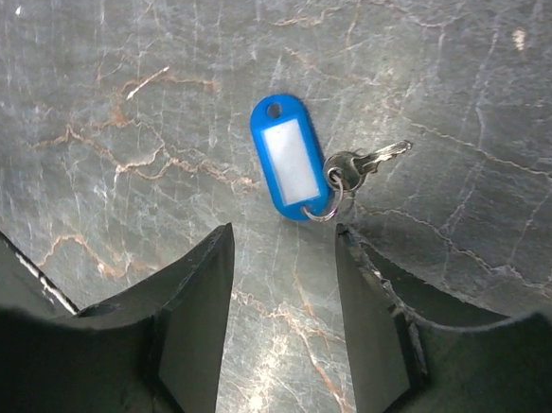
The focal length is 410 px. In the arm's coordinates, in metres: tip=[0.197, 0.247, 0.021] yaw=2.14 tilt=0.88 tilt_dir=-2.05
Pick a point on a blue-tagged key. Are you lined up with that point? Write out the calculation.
Blue-tagged key: pixel (283, 134)
Where the gripper would land if lowered straight down: (304, 224)
Gap right in the image ≈ -0.005 m
Gap up in the image ≈ 0.035 m
Image right, in the arm's axes = (cos(yaw), sin(yaw)) = (cos(2.14), sin(2.14)) = (-0.539, 0.842)
Image up, in the arm's axes = (-sin(yaw), cos(yaw)) = (-0.842, -0.539)
Move = gap right * image right + gap up * image up = -0.005 * (-0.539, 0.842) + 0.035 * (-0.842, -0.539) = (-0.027, -0.023) m
Goal = tip + move = (0.197, 0.247) + (-0.027, -0.023) = (0.170, 0.224) m
Length of the move = sqrt((-0.027)^2 + (-0.023)^2) = 0.035 m
Lined up (within 0.02 m)? 0.035 >= 0.02, so no
